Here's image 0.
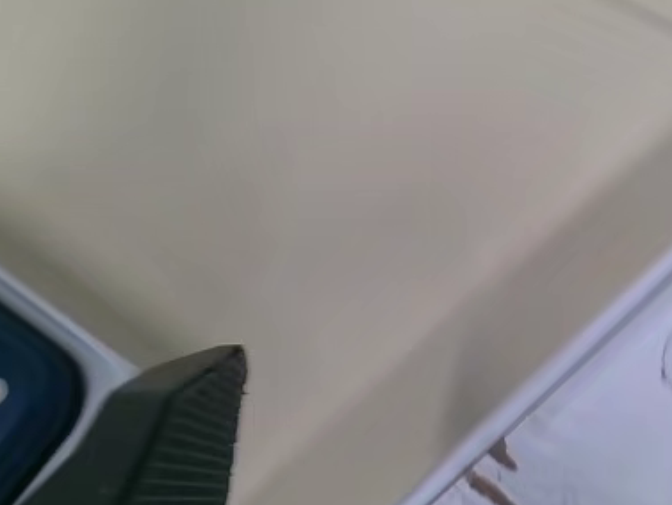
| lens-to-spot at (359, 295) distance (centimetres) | 16.6 |
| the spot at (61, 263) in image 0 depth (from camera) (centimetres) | 17.7 |
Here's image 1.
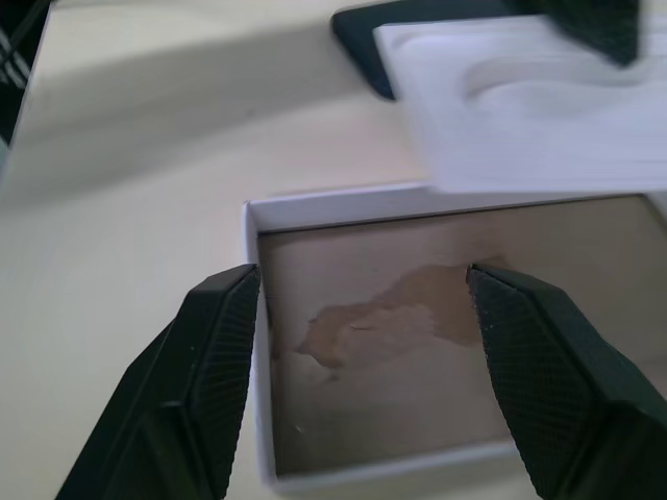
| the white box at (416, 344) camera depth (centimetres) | 14.5 |
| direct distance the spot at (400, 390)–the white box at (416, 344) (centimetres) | 1.8 |
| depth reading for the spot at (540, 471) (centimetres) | 7.1 |
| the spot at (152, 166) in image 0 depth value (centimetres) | 18.7 |
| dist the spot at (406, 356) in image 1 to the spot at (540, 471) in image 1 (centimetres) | 7.2 |
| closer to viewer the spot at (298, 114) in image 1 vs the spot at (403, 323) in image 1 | spot at (403, 323) in image 1 |
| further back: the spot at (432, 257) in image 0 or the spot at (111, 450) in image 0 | spot at (432, 257) in image 0 |
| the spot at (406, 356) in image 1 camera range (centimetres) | 14.2 |
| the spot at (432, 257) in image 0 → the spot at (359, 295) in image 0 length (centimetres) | 2.0 |
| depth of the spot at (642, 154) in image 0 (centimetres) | 16.9 |
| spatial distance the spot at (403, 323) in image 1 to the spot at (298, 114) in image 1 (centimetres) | 12.4 |
